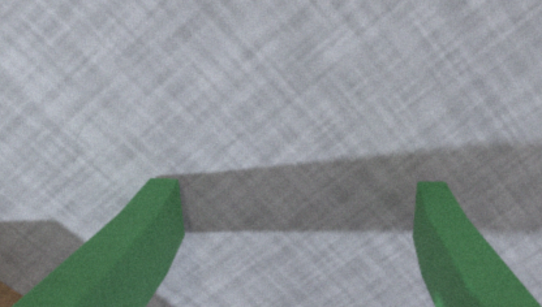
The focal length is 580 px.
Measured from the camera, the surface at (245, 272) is 7.4 inches away.
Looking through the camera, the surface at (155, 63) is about 6.4 inches away.
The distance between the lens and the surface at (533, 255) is 7.1 inches.
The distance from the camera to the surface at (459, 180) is 6.7 inches.
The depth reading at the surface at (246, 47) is 6.3 inches.
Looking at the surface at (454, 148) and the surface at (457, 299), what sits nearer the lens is the surface at (457, 299).
